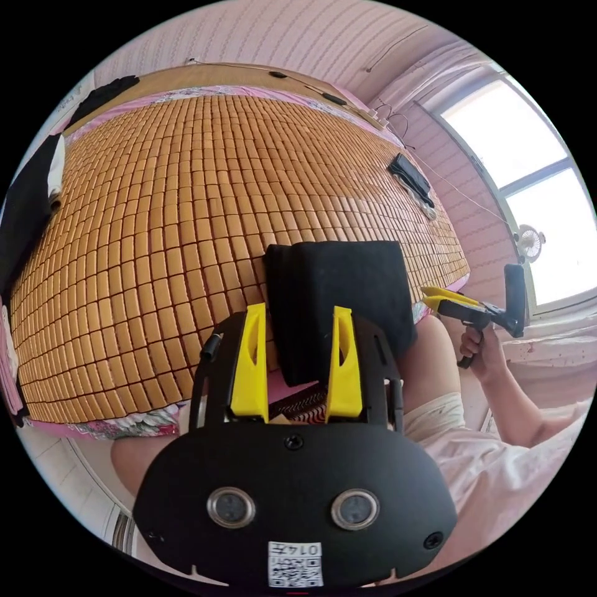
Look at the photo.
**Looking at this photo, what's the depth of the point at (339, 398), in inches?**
About 2.5 in.

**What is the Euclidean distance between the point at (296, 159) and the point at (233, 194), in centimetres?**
That's roughly 20.1 cm.

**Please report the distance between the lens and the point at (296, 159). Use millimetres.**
Roughly 328 mm from the viewpoint.

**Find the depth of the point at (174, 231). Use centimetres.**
That's 20.1 cm.

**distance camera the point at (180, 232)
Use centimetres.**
Maybe 20.5 cm.

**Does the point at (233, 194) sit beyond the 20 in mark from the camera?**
no

